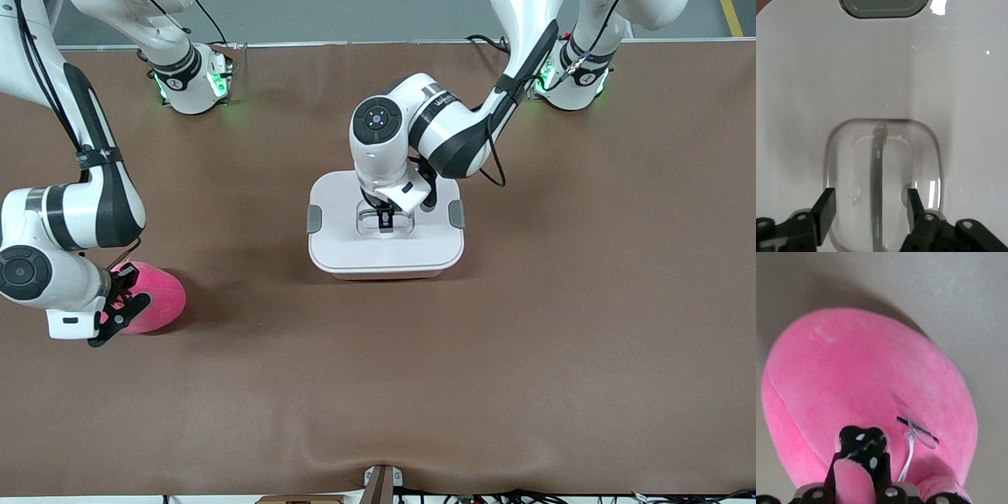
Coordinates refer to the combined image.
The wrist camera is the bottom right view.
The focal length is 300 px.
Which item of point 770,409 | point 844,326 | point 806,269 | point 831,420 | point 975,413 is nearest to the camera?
point 831,420

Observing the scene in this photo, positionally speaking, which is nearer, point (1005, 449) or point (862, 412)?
point (862, 412)

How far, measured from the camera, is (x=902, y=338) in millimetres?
247

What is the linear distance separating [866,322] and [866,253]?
6.3cm

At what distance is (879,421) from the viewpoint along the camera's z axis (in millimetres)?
179

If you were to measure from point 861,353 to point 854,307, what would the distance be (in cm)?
8.4

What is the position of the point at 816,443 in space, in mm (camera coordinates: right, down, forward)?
(-37, 37, 174)

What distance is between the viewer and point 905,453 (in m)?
0.17

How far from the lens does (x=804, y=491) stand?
127mm

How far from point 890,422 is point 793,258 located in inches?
6.71

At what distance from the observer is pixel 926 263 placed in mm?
259

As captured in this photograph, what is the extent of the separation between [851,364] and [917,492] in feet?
0.32

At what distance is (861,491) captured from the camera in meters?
0.12

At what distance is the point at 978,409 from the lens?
12.87 inches

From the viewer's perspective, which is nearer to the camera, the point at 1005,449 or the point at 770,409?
the point at 770,409

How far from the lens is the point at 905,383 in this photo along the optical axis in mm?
205

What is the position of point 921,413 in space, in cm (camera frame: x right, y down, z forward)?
(2.7, 2.4, 20.5)
